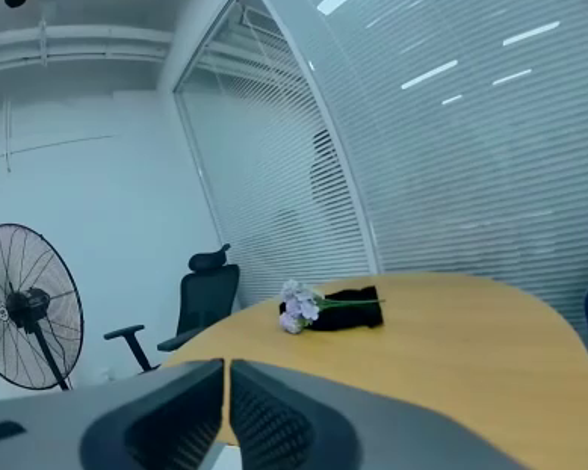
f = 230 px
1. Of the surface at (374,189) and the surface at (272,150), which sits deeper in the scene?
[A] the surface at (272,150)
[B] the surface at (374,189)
[A]
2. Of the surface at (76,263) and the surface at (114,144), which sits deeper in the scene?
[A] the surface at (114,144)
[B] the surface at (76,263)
[A]
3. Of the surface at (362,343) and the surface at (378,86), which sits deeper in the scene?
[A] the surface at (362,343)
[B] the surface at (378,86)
[B]
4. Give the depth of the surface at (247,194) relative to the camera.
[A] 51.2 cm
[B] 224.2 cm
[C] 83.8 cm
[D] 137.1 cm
[D]
